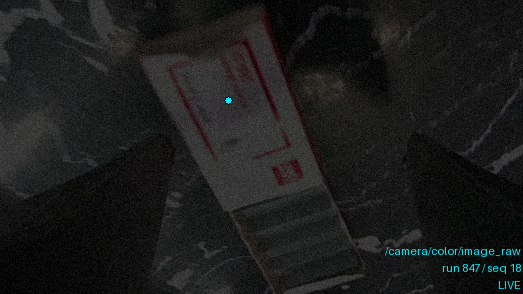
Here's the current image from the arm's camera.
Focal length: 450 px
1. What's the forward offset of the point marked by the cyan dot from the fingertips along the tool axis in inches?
0.3 in.
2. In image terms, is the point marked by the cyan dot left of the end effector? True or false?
True.
